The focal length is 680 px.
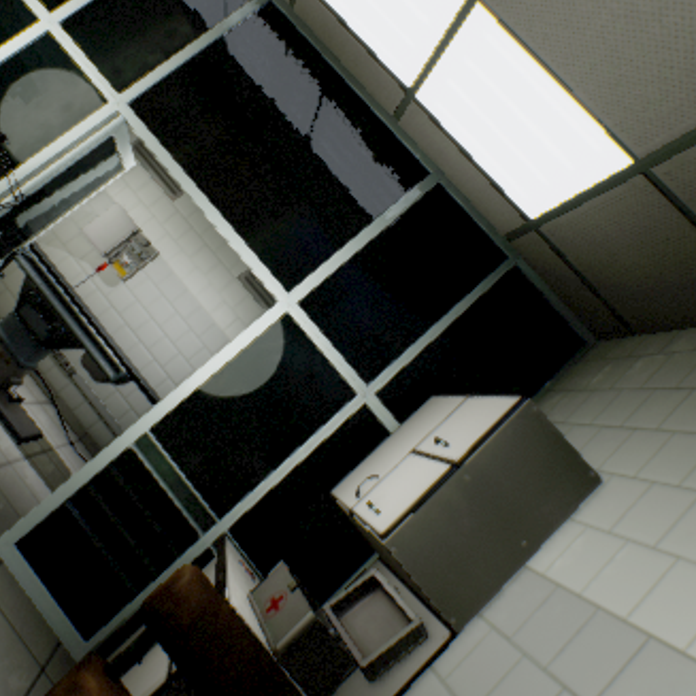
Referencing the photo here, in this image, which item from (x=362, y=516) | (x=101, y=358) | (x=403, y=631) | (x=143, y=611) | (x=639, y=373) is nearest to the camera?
(x=143, y=611)

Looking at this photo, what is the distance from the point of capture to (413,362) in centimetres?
412

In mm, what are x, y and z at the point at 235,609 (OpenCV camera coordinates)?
(-422, 905, 2607)

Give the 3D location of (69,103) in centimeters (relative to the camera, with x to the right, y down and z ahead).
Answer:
(-171, -149, 381)

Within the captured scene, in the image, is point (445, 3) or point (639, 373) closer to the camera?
point (445, 3)

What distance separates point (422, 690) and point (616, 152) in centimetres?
220

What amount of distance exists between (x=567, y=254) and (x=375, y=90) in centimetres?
148

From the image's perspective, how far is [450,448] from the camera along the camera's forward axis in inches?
118

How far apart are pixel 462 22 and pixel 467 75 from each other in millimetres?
306

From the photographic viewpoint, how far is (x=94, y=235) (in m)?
7.01

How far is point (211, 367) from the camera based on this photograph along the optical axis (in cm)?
386

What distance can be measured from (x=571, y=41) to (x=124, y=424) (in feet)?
19.6

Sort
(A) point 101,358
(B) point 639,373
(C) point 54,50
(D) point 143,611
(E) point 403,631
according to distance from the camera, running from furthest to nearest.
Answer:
(A) point 101,358
(C) point 54,50
(B) point 639,373
(E) point 403,631
(D) point 143,611

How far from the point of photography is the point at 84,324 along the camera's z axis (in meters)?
5.34

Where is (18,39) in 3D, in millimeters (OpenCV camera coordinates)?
(-2040, -1899, 3742)

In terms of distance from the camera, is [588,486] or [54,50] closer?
[588,486]

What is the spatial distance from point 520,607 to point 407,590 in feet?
2.61

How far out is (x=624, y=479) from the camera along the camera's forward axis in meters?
2.82

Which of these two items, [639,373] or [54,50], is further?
[54,50]

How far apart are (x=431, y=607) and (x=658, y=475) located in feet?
3.40

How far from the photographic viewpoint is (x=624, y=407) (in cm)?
333

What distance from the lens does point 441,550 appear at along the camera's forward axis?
9.10 feet

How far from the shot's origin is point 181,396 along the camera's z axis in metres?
3.82
